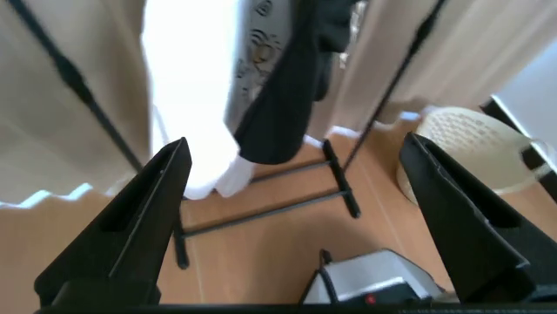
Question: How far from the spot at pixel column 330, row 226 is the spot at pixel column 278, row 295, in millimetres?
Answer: ~360 millimetres

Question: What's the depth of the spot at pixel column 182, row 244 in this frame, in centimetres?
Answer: ~116.8 centimetres

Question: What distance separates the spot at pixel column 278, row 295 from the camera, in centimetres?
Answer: ~109.6 centimetres

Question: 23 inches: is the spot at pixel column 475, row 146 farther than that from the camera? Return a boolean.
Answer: true

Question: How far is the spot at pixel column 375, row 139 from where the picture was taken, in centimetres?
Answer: ~148.0 centimetres

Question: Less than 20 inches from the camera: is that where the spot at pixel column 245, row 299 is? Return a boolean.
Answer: false

